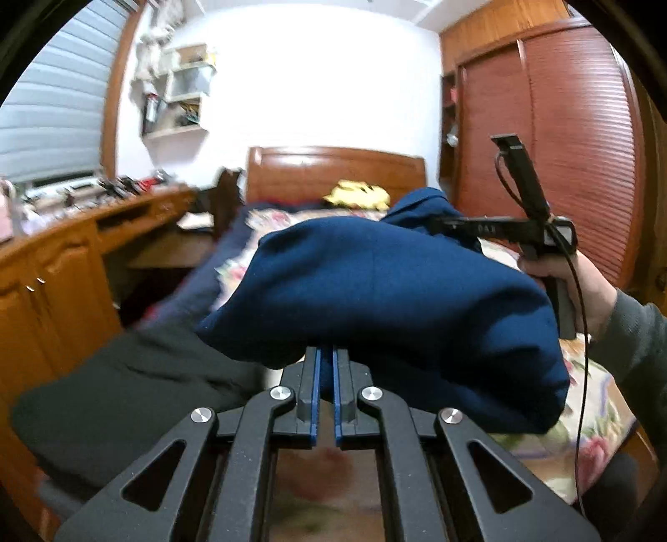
<question>Under 9.5 cm from the camera, the surface at 522,168?</question>
<answer>no</answer>
<question>Under 60 cm from the camera, the surface at 175,204?</question>
<answer>no</answer>
<question>Under 15 cm from the camera, the surface at 314,318?</question>
<answer>yes</answer>
